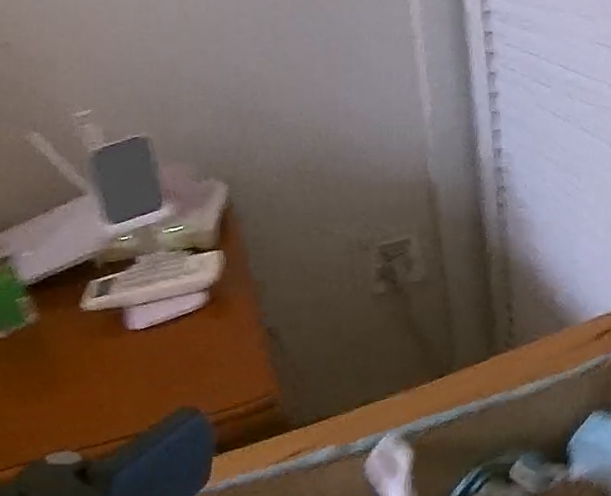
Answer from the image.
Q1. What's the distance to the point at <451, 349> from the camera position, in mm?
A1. 1047mm.

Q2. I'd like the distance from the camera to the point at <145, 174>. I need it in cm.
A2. 62.2cm.

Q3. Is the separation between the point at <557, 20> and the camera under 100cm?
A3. Yep.

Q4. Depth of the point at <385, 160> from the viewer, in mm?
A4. 897mm.

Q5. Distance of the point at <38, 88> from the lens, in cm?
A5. 75.9cm.

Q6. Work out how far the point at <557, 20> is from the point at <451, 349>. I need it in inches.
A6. 22.9in.

